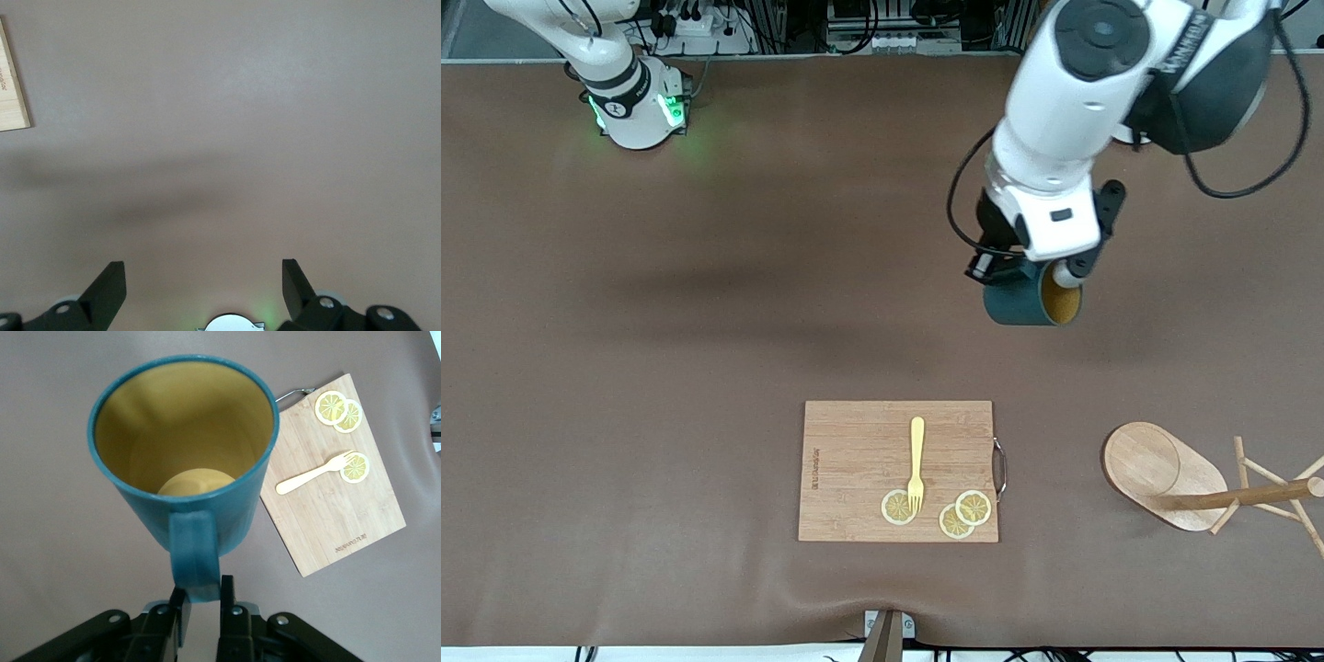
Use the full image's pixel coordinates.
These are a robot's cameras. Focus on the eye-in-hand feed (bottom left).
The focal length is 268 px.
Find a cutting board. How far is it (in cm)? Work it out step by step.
Pixel: (344, 517)
Edges: (264, 506), (378, 449)
Size in the image = sqrt((378 - 264)^2 + (506 - 449)^2) = 127 px
True size ≈ 24.2 cm
Distance = focal length * true size / size in the image = 268 * 24.2 / 127 = 51.1 cm
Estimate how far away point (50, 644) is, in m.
0.094
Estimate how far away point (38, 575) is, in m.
0.546
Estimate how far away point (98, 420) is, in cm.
10.7
